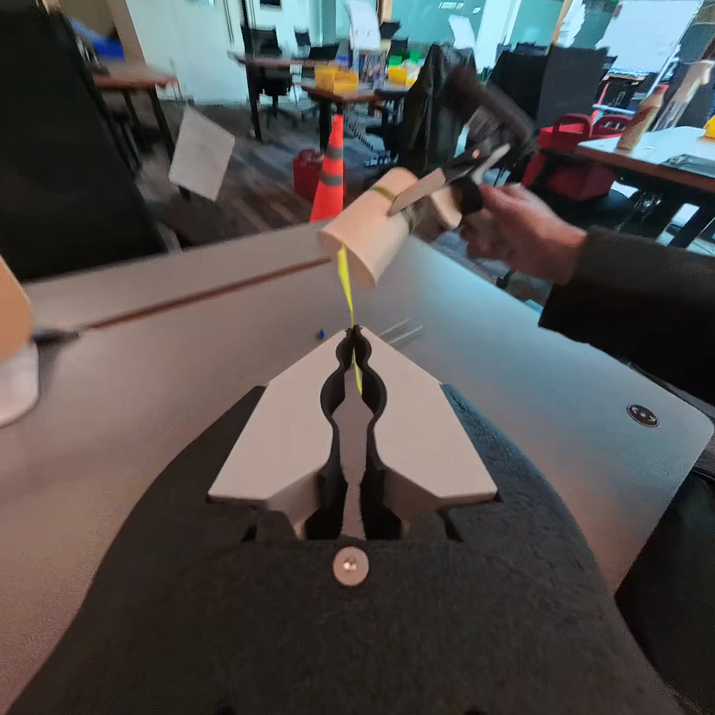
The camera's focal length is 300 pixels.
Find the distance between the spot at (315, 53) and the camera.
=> About 129.1 in
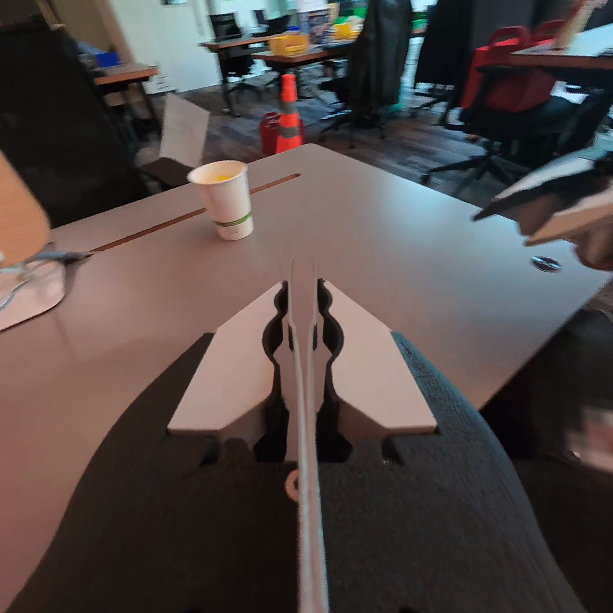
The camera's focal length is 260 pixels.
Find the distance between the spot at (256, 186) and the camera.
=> About 24.4 in
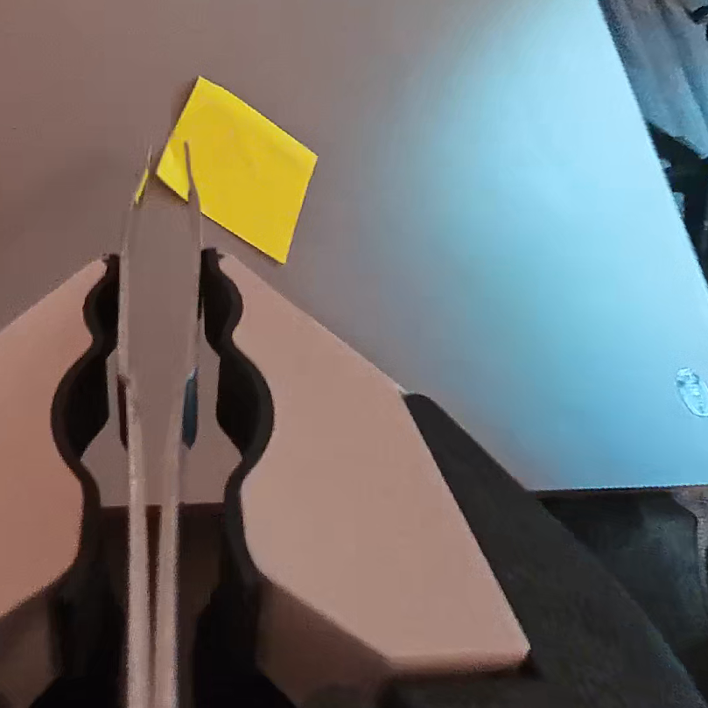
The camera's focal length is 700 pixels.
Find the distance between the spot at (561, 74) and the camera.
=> About 24.3 in
